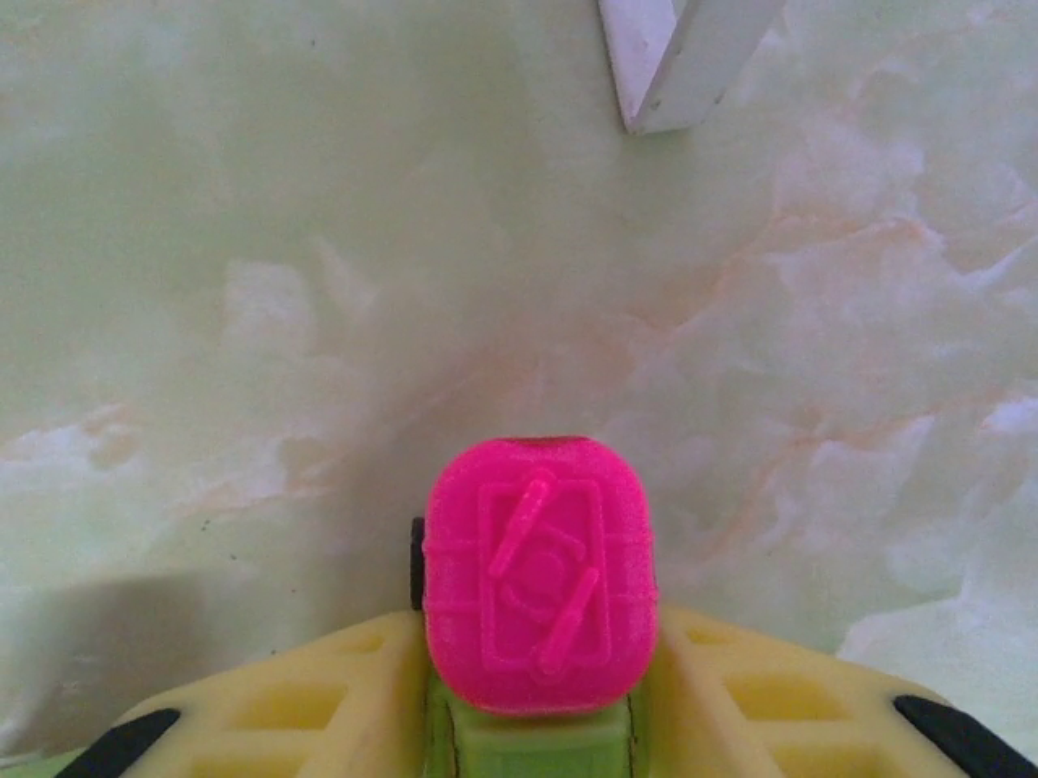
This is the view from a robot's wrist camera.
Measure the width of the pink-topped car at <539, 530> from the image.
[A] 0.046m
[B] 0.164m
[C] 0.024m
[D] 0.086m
C

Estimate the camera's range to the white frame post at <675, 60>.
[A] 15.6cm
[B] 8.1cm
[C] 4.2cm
B

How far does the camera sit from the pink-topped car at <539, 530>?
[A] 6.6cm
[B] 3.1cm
A

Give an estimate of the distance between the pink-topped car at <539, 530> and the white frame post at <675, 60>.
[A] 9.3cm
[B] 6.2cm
B

